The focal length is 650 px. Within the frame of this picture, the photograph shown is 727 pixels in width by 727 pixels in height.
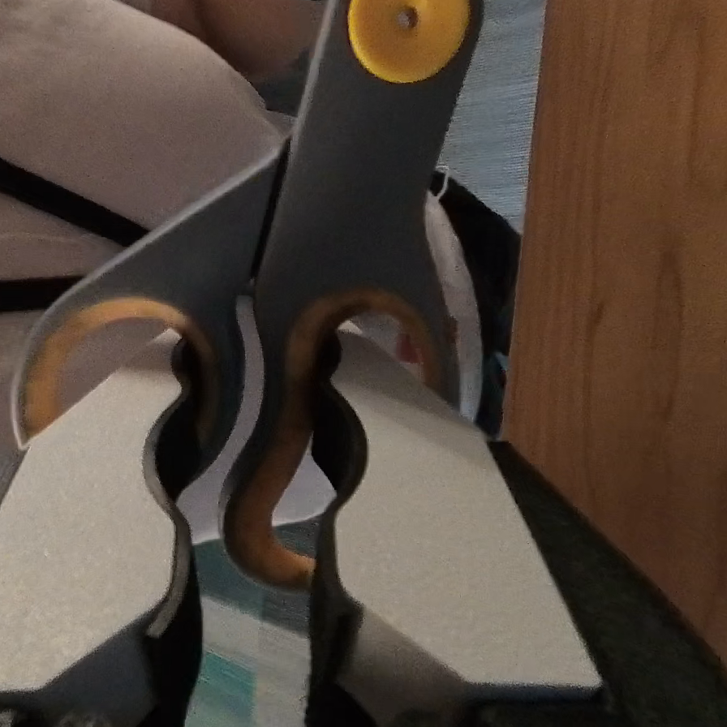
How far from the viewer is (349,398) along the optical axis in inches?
4.13

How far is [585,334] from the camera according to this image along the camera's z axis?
0.274 m

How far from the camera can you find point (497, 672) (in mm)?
67

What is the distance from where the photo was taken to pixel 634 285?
10.52 inches

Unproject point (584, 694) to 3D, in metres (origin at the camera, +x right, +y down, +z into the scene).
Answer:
(0.020, 0.032, 0.067)

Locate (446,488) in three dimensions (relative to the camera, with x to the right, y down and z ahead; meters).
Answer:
(0.010, 0.017, 0.090)

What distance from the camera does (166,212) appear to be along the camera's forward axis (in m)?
0.367

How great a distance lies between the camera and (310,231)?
10.8 cm

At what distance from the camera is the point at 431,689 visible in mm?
66

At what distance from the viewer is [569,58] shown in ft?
0.919

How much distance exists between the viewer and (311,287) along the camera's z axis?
111 millimetres
